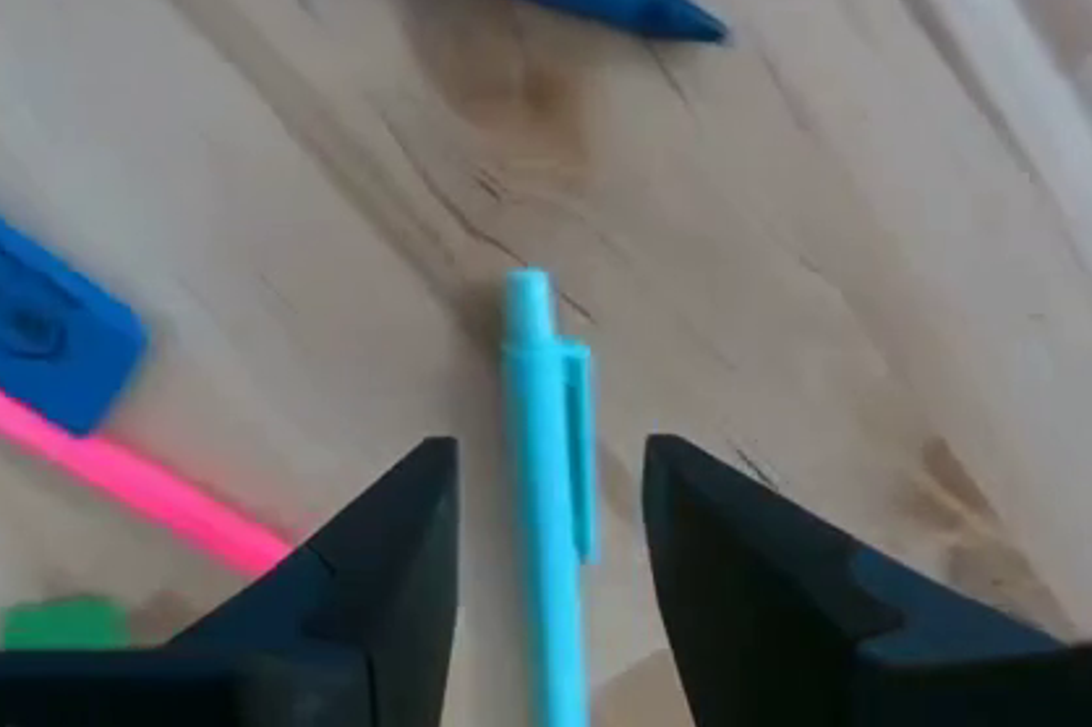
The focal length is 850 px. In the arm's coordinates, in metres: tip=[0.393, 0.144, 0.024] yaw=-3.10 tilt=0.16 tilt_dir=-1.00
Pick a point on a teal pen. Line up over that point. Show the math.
Teal pen: pixel (549, 362)
Spot straight below the gripper: (562, 411)
Gap right in the picture ≈ -0.003 m
Gap up in the picture ≈ 0.008 m
Picture right, in the arm's axes = (cos(yaw), sin(yaw)) = (cos(-3.10), sin(-3.10)) = (-0.999, -0.042)
Picture up, in the arm's axes = (-sin(yaw), cos(yaw)) = (0.042, -0.999)
Move = gap right · picture right + gap up · picture up = -0.003 · (-0.999, -0.042) + 0.008 · (0.042, -0.999) = (0.003, -0.008) m
New position = tip + move = (0.393, 0.144) + (0.003, -0.008) = (0.396, 0.136) m
Length of the move = √(0.003² + (-0.008)²) = 0.009 m
Lined up to begin with (within 0.02 m)? 0.009 < 0.02, so yes
